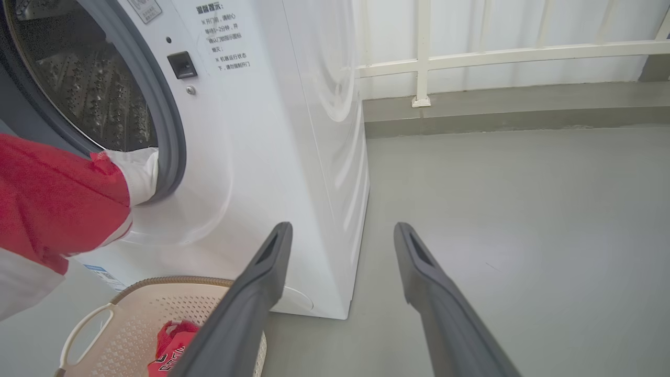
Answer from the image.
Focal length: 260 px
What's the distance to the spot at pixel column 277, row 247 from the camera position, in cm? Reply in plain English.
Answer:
Relative to the camera, the spot at pixel column 277, row 247 sits at a depth of 9.1 centimetres.
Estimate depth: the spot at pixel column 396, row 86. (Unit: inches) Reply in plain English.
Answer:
Relative to the camera, the spot at pixel column 396, row 86 sits at a depth of 46.4 inches.
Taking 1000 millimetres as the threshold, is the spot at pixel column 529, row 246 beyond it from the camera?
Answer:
Nope
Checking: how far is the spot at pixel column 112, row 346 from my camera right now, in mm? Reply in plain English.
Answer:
From the lens, the spot at pixel column 112, row 346 is about 459 millimetres away.
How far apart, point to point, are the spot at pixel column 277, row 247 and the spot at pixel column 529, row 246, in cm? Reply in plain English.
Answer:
Going straight from the spot at pixel column 277, row 247 to the spot at pixel column 529, row 246 covers 69.6 centimetres.
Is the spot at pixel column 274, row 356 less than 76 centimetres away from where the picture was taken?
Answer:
Yep
